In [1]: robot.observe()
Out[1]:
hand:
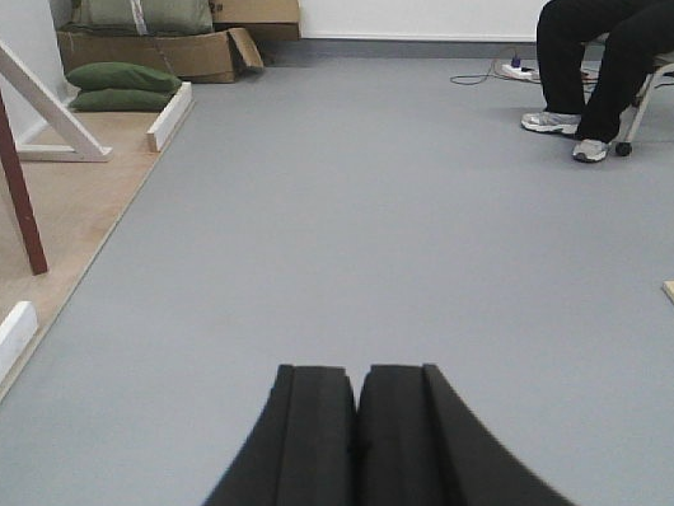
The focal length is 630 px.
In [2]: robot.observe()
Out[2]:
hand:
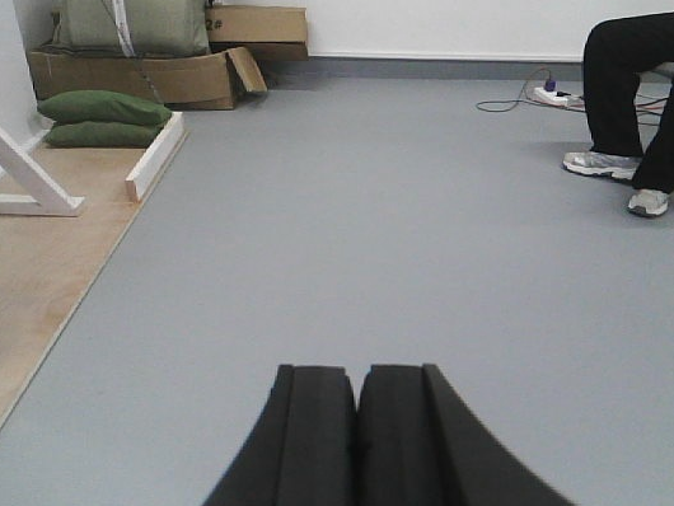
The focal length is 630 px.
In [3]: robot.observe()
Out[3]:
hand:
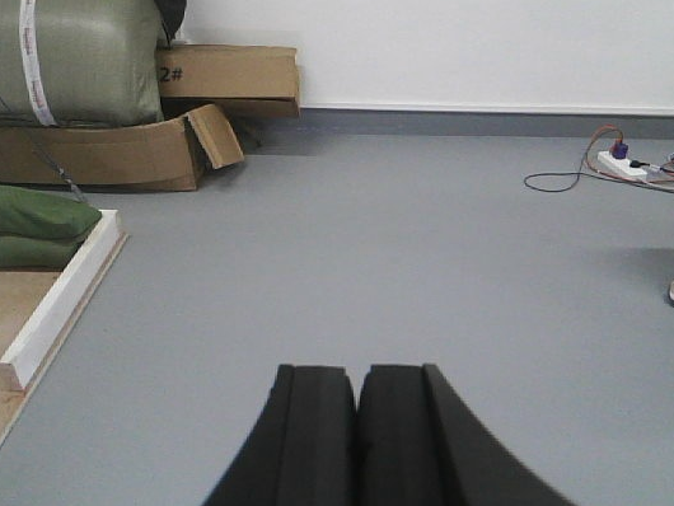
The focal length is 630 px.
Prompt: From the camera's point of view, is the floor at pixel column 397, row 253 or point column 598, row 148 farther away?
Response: point column 598, row 148

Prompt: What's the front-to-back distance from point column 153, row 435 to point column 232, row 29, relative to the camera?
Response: around 1.18m

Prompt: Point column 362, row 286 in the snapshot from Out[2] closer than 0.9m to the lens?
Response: no

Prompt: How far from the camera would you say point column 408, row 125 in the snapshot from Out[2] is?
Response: around 2.83m

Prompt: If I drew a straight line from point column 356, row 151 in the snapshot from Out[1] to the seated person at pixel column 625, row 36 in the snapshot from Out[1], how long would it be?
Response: around 1.08m

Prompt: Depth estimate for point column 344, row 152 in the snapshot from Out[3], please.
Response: around 2.52m

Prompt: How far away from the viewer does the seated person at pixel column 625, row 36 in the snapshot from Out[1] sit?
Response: around 2.24m

